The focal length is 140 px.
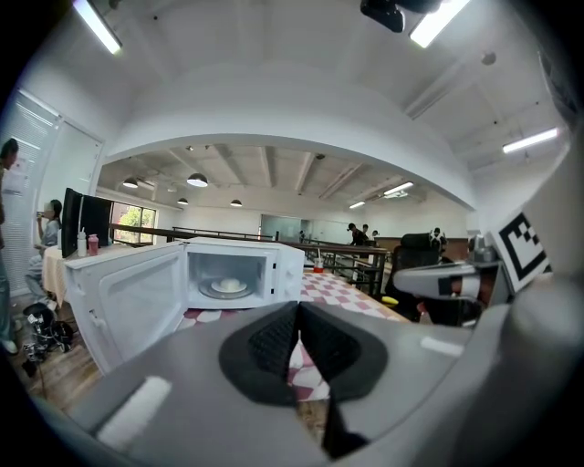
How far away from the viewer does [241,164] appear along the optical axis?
4.250m

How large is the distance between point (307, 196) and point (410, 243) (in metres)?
4.220

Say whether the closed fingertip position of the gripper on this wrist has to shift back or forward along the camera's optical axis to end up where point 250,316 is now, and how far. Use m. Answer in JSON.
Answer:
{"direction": "back", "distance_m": 0.033}

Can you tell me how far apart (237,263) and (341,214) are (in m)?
5.146

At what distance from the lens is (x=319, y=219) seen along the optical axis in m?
5.121

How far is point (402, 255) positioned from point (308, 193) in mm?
4257

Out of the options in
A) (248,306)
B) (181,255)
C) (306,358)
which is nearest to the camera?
(306,358)

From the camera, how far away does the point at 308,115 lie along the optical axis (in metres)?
1.444

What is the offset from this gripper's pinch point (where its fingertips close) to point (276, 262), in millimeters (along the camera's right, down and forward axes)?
(-74, 61, 413)

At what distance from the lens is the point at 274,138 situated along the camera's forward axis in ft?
4.681

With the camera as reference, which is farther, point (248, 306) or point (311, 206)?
point (311, 206)

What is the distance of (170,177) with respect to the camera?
12.587 feet

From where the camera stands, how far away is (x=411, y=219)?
408.0cm

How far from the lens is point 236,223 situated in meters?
4.704

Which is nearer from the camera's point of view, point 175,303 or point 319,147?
point 175,303

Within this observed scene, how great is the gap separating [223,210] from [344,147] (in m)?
4.473

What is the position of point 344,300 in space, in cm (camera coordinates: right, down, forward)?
(26.8, 36.1, 66.3)

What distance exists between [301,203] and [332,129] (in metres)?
3.609

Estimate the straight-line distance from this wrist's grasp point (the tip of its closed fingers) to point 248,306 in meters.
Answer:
0.493

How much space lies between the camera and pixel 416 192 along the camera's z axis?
3.817 meters

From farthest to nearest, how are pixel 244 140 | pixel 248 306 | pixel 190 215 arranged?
pixel 190 215, pixel 244 140, pixel 248 306

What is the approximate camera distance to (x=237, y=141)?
147.2 centimetres

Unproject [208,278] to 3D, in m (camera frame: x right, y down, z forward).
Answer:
(-0.440, 0.237, 0.624)

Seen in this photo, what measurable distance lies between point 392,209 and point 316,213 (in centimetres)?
307.0

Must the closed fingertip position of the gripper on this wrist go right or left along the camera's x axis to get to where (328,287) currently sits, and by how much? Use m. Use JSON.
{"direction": "right", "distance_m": 0.220}

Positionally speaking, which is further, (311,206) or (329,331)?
(311,206)

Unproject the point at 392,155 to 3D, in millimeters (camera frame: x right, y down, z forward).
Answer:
(1455, -1142, 1610)
